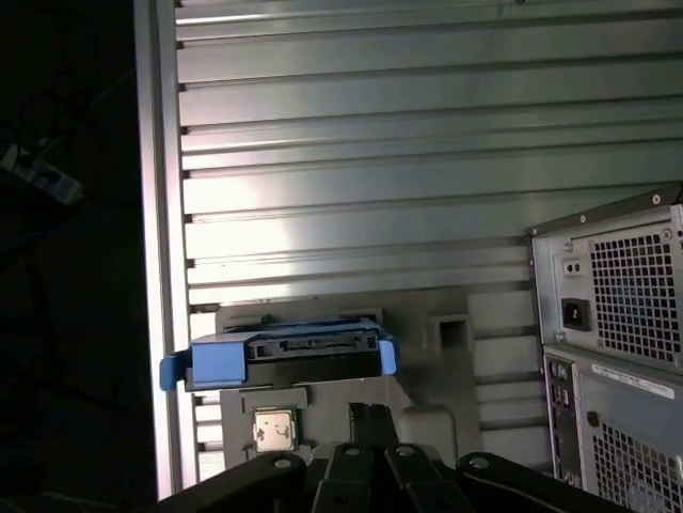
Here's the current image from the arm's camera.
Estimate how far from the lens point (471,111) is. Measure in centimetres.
37.9 cm
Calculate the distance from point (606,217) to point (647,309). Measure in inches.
2.3 in
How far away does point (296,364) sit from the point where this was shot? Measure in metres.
0.212 m
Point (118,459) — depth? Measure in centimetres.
116.5 cm
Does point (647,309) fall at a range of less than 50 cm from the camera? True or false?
true
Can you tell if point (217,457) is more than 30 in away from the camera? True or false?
false
